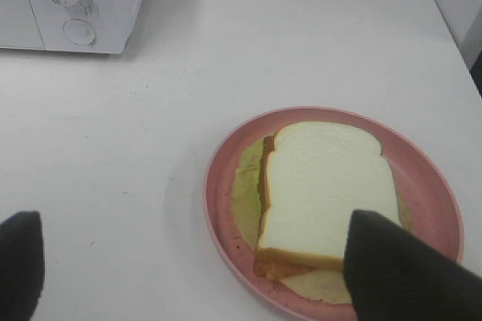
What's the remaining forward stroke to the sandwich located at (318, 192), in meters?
0.219 meters.

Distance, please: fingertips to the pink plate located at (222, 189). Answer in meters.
0.295 meters.

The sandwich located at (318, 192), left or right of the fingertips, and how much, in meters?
Right 0.103 meters.

